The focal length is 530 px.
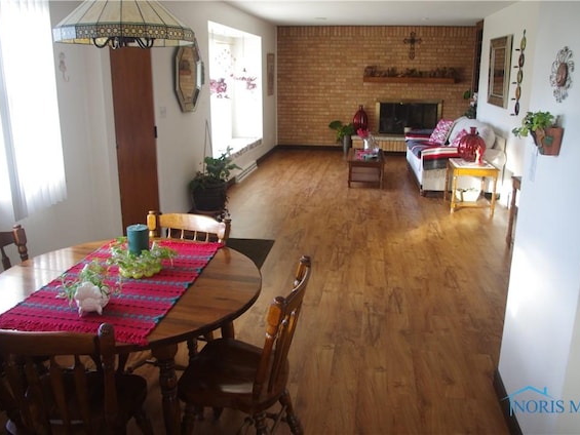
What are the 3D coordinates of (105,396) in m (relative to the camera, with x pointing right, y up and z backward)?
(-0.51, -0.49, -1.44)

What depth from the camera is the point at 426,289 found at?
142 inches

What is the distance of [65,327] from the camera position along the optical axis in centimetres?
159

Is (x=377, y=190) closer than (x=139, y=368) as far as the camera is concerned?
No

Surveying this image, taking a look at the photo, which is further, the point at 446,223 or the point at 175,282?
the point at 446,223

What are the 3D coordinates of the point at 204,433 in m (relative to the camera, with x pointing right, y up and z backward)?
(-0.35, -0.89, -2.16)

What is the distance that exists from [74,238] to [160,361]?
1901mm

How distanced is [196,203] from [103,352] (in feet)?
12.9

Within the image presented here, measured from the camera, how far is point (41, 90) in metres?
2.84

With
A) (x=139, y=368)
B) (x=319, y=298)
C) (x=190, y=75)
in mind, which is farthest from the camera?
(x=190, y=75)

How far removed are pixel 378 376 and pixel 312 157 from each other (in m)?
6.90

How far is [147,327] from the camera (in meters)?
1.59

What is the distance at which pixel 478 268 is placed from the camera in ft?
13.2

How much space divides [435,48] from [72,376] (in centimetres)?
884

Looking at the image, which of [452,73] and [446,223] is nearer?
[446,223]

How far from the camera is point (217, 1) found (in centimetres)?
584

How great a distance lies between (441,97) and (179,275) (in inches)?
329

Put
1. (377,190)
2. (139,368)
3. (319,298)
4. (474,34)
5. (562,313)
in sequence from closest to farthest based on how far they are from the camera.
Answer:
(562,313)
(139,368)
(319,298)
(377,190)
(474,34)

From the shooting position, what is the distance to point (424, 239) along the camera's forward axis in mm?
4728

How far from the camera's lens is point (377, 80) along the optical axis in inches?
370

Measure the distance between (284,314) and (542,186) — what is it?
1.18 meters

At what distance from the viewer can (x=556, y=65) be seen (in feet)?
6.29

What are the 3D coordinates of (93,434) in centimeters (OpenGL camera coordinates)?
(-55, -61, -148)
